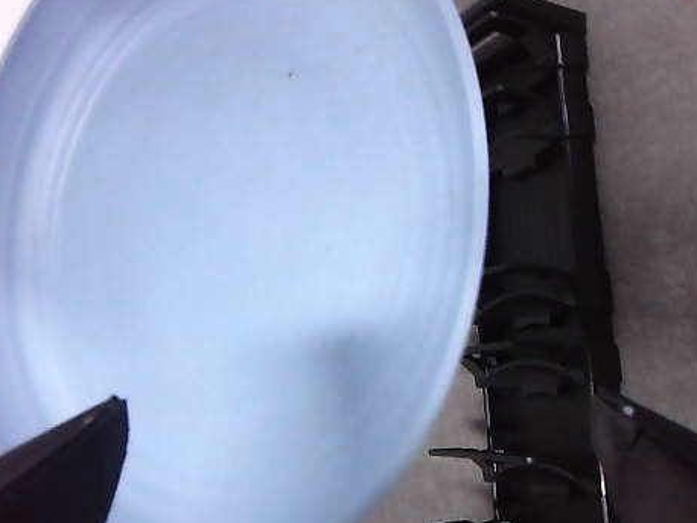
For point (209, 166) versus point (404, 34), closer to the camera is point (404, 34).
In this image, the depth of the blue plate near (230, 215) is roughly 9 inches.
The distance between the lens and point (64, 95) is 10 inches.
From the lens, point (140, 493) is about 8 inches away.
From the lens, point (583, 219) is about 18 inches away.
From the look of it, point (79, 424) is 5 inches from the camera.
